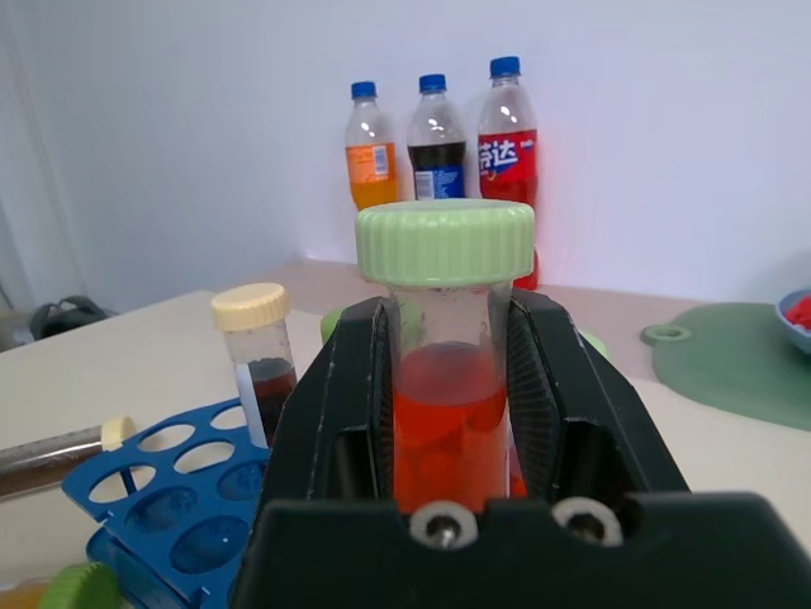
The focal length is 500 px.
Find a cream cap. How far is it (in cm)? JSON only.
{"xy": [246, 307], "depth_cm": 21.5}
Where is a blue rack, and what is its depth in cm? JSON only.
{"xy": [172, 539], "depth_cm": 18.2}
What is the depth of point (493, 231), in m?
0.081
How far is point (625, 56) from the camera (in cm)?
46.8
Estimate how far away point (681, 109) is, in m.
0.456
